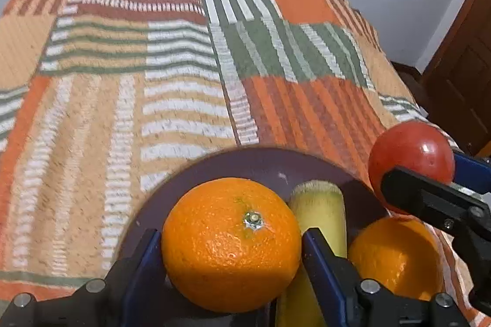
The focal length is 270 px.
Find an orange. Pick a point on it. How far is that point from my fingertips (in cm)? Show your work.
Where the fingertips would meet: pixel (234, 234), depth ~ 13.1 cm
Orange: pixel (232, 238), depth ~ 9.8 cm
Forward = object depth - fingertip depth = 9.8 - 13.1 = -3.3 cm
Right of the fingertips ~ -0.1 cm
Down from the fingertips ~ -0.7 cm
Total distance = sqrt(forward**2 + right**2 + down**2) = sqrt((-3.3)**2 + (-0.1)**2 + (-0.7)**2) = 3.4 cm
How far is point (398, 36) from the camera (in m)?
1.46
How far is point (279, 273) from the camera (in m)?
0.10
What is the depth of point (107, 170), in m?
0.17
